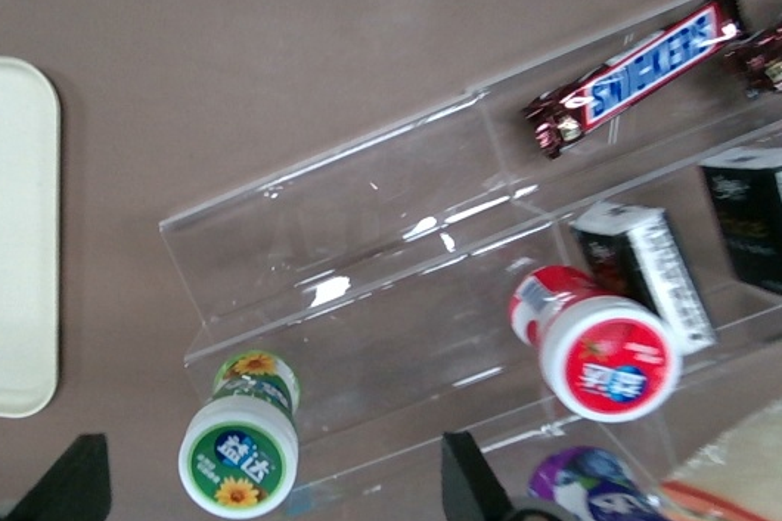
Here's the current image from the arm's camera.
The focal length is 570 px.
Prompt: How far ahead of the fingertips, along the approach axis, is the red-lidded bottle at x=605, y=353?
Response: 9.2 centimetres more.

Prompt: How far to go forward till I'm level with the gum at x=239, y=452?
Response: 9.8 centimetres from the fingertips.

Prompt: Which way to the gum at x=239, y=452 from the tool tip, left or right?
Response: The gum at x=239, y=452? left.

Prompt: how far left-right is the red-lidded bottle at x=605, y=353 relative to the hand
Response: 13.5 centimetres right, more or less.

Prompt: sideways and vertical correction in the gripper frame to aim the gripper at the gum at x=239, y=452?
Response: It's 2.6 centimetres left and 5.5 centimetres down in the gripper's frame.

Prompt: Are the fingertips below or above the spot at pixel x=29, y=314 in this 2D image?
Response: The fingertips appear below the spot at pixel x=29, y=314 in the 2D image.

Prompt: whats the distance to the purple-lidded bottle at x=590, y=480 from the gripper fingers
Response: Roughly 17.0 centimetres.

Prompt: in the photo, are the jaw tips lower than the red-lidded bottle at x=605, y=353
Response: Yes.

